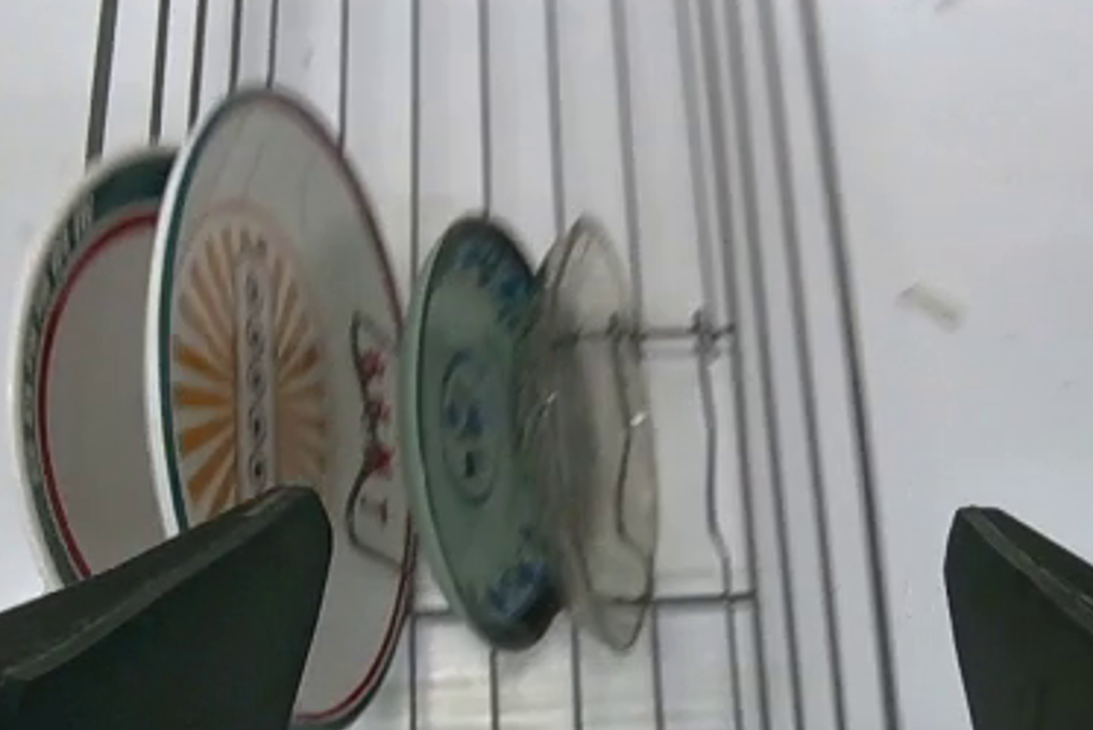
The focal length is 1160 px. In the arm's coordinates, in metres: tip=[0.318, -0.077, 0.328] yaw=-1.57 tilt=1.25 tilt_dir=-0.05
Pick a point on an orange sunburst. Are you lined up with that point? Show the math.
Orange sunburst: at (244, 344)
Spot straight below the gripper: (534, 720)
Offset right in the image: about -0.097 m
Offset up in the image: about 0.098 m
Image right, in the arm's axes = (cos(yaw), sin(yaw)) = (cos(-1.57), sin(-1.57)) = (0.001, -1.000)
Image up, in the arm's axes = (-sin(yaw), cos(yaw)) = (1.000, 0.001)
Move = offset right * image right + offset up * image up = -0.097 * (0.001, -1.000) + 0.098 * (1.000, 0.001) = (0.098, 0.097) m
New position = tip + move = (0.318, -0.077) + (0.098, 0.097) = (0.416, 0.020) m
Distance to move = sqrt(0.098^2 + 0.097^2) = 0.138 m
Lined up (within 0.02 m)? 0.138 >= 0.02, so no
